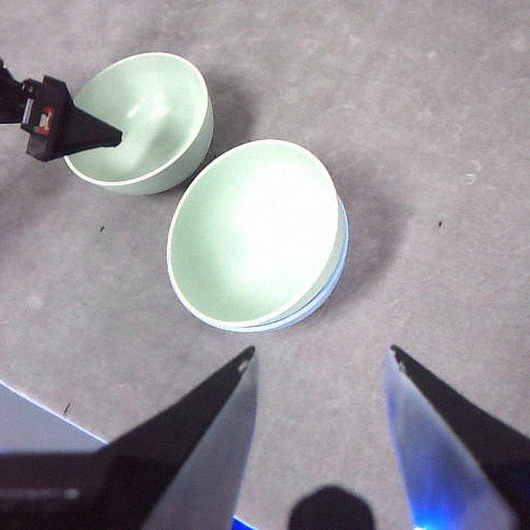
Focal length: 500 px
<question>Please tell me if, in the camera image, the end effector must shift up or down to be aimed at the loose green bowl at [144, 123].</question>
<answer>Up</answer>
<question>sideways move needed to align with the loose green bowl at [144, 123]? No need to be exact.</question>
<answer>17 centimeters left</answer>
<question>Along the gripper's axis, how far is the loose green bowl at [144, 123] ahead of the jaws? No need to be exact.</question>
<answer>Around 38 centimeters</answer>
